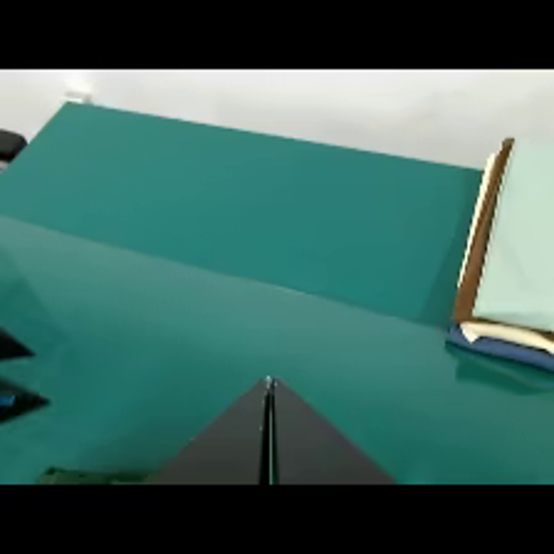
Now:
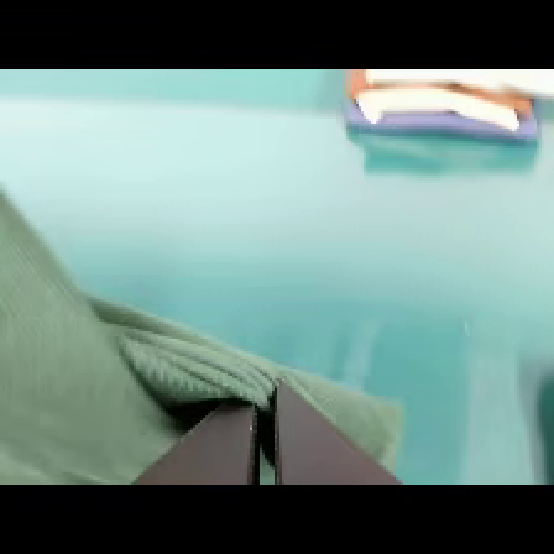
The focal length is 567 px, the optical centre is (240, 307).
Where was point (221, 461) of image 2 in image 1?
on the gripper
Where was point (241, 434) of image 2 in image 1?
on the gripper
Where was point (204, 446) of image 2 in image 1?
on the gripper
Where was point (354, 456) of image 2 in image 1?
on the gripper
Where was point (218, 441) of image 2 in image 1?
on the gripper
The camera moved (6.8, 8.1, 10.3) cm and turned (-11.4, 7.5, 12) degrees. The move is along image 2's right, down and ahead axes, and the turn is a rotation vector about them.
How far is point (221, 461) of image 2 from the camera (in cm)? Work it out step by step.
Match in image 1: it moves with the camera, so can't triangulate
Estimated depth ~ 11.4 cm
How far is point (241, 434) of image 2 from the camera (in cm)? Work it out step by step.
Match in image 1: it moves with the camera, so can't triangulate
Estimated depth ~ 12.7 cm
